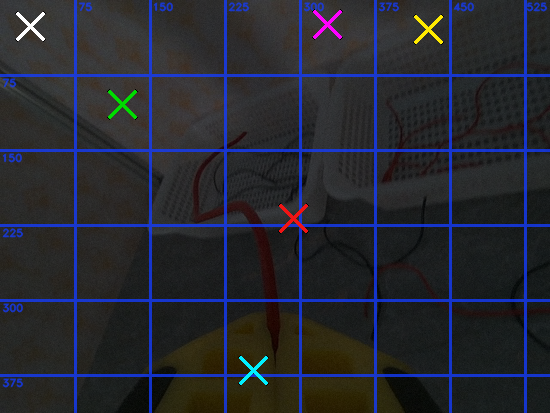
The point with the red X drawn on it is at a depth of 494 mm.
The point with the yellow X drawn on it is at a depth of 453 mm.
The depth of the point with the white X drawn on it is 583 mm.
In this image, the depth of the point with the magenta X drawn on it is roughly 488 mm.
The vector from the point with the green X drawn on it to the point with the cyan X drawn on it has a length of 775 mm.
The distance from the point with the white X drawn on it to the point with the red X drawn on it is 570 mm.
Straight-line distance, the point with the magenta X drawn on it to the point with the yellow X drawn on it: 139 mm.
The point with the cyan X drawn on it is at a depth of 66 mm.
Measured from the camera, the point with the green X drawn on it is 721 mm away.
